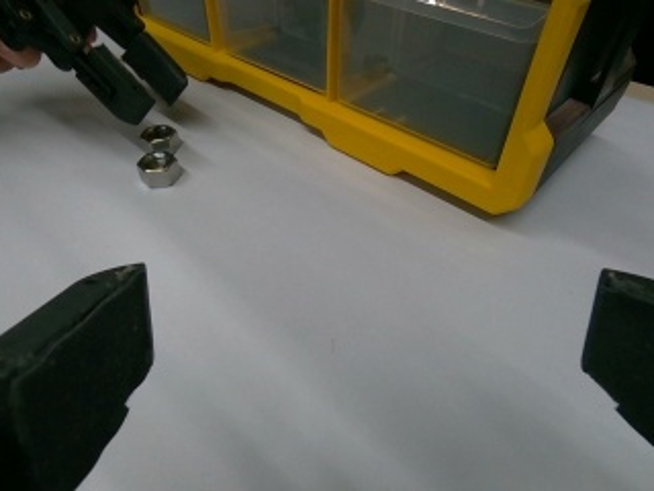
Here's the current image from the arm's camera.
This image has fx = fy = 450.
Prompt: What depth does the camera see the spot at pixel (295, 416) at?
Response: I'd say 16.2 cm.

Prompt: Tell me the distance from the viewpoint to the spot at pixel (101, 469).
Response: About 14.8 cm.

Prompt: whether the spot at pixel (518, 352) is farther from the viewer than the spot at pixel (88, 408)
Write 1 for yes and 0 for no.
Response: 1

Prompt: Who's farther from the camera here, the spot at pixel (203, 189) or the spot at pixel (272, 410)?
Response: It's the spot at pixel (203, 189).

